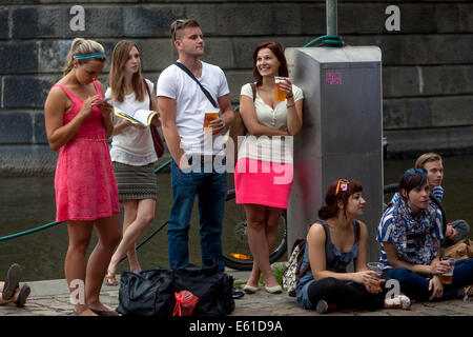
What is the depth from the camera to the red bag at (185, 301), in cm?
956.2
